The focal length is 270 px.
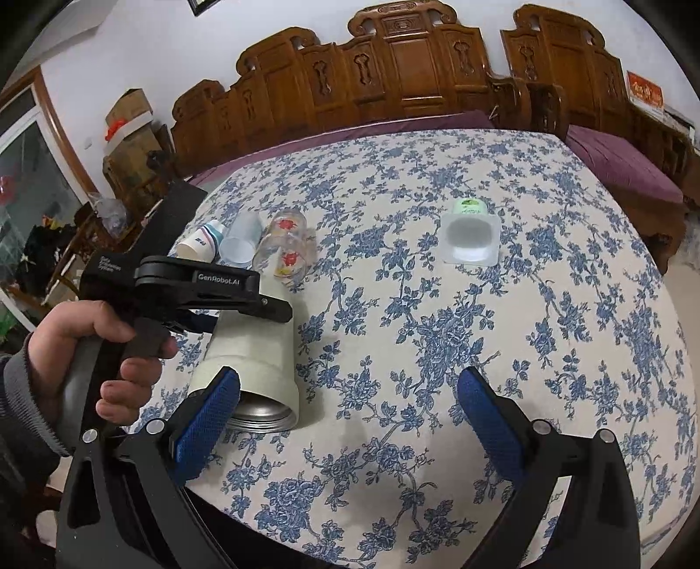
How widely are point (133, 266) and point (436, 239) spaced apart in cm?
31.1

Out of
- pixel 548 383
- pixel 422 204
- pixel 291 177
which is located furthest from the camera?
pixel 291 177

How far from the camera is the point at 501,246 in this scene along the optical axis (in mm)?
277

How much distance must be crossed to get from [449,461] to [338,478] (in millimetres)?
86

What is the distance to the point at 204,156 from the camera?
1557 mm

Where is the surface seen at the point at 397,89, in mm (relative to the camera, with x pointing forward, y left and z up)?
(992, -232, 974)

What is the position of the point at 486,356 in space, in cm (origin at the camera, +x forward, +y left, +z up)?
(20.6, -11.8, -5.3)

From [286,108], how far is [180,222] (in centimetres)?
144.9

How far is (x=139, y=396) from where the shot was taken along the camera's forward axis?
0.136 m

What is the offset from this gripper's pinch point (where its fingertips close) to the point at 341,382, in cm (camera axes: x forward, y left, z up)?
(10.2, 0.7, -4.1)

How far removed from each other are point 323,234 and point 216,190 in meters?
0.554

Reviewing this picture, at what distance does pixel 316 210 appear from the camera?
43.4cm

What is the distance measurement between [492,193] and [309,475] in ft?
1.391

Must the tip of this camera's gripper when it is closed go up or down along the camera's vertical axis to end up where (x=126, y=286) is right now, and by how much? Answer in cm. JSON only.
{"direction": "up", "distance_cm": 4.2}

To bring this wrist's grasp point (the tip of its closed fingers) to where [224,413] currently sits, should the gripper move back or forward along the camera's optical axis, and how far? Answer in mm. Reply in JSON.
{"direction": "back", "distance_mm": 36}

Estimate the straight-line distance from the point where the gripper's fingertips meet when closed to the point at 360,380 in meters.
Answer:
0.106

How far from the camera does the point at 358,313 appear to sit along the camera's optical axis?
0.907 feet

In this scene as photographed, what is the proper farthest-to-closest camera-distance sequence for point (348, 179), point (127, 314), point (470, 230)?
point (348, 179)
point (470, 230)
point (127, 314)

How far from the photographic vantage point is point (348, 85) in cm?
104.2

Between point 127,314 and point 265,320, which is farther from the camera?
point 265,320

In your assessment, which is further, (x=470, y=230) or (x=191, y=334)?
(x=191, y=334)

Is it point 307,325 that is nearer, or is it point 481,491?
point 481,491

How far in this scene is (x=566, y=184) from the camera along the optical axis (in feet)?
1.048

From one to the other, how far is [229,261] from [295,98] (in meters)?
1.274

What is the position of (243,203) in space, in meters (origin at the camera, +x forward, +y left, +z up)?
(0.572, 0.246, 0.215)

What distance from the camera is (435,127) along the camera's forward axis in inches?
34.80

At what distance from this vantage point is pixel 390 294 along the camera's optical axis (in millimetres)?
280
